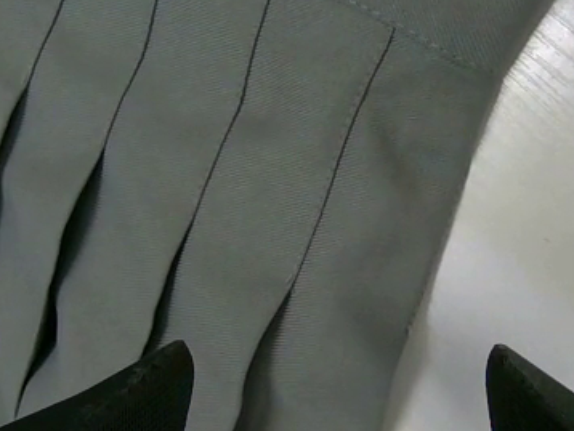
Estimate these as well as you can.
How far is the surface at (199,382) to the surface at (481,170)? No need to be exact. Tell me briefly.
Looks like 133 mm.
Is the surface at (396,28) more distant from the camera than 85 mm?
yes
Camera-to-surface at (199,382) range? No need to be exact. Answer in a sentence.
That's 241 mm.
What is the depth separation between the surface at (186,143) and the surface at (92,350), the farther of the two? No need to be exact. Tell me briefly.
Roughly 35 mm farther from the camera.
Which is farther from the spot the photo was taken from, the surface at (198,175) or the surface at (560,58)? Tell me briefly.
the surface at (198,175)
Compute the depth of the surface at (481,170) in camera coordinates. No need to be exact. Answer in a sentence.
Its depth is about 180 mm.
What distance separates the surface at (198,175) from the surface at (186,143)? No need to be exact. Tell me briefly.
Straight line: 12 mm.
